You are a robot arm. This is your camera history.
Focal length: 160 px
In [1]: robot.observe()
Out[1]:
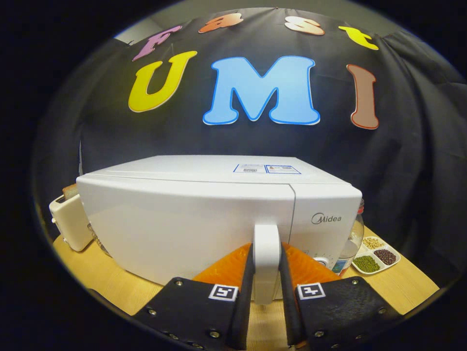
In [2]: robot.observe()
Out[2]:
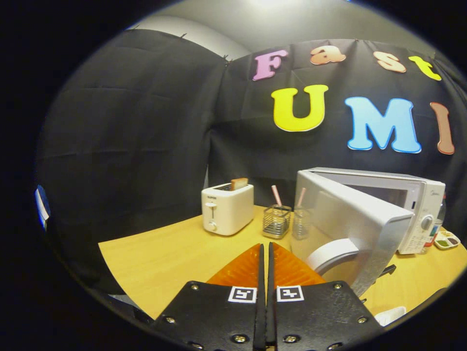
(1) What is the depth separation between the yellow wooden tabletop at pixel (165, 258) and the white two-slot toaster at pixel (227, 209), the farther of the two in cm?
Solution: Something like 13 centimeters.
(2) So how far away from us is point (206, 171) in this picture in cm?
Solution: The camera is 106 centimeters from point (206, 171).
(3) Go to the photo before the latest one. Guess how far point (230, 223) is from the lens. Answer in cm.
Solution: 13 centimeters from the camera.
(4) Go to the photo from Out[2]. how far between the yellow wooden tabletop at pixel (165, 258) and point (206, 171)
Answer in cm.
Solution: About 76 centimeters apart.
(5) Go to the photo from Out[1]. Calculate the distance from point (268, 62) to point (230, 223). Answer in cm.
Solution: Approximately 55 centimeters.
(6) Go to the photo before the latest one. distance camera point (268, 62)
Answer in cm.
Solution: I'd say 39 centimeters.
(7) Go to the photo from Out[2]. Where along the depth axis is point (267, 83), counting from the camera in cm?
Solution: 81 centimeters, roughly.
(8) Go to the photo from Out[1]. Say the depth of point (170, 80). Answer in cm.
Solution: I'd say 46 centimeters.
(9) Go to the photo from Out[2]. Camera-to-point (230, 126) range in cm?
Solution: It's 96 centimeters away.
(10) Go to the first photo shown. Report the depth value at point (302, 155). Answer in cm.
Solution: That's 44 centimeters.
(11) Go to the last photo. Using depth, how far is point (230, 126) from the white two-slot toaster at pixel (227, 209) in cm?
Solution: That's roughly 67 centimeters.
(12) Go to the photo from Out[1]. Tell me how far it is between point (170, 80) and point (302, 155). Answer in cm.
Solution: Around 56 centimeters.
